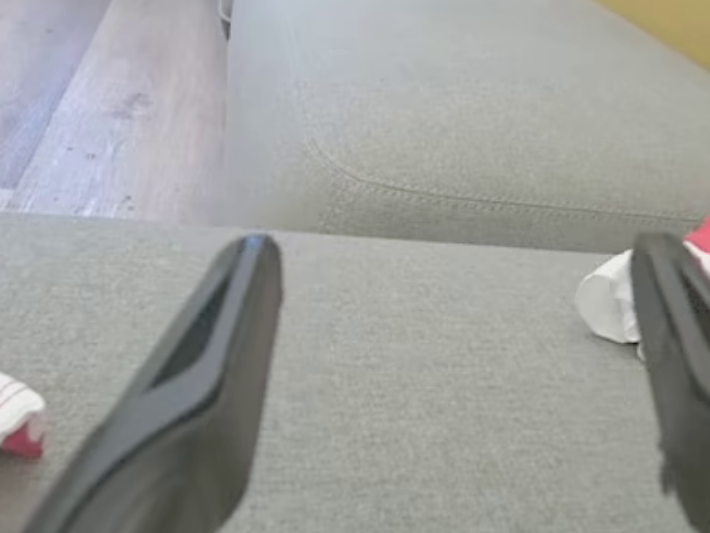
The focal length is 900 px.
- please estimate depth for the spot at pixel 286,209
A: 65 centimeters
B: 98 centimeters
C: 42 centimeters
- A
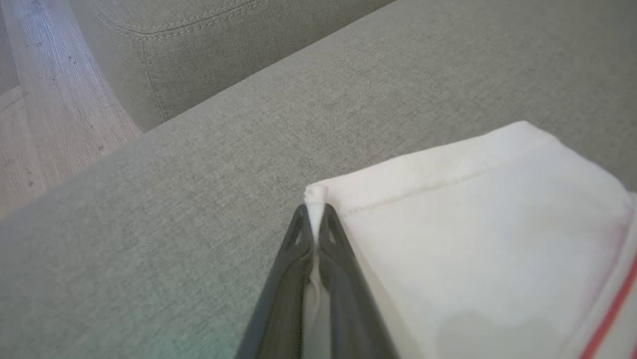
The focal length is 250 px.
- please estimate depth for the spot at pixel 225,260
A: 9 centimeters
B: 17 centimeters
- A
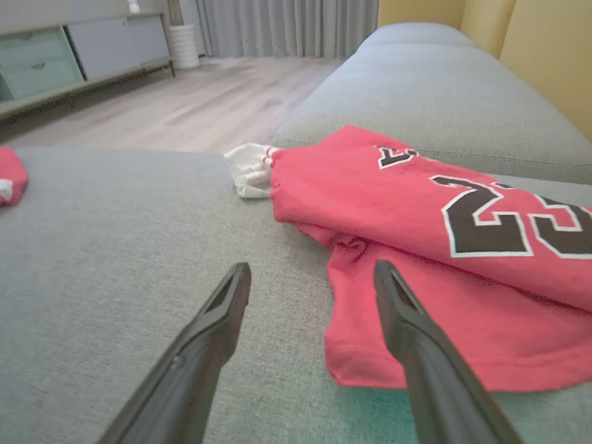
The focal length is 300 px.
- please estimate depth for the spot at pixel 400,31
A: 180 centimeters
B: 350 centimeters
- A
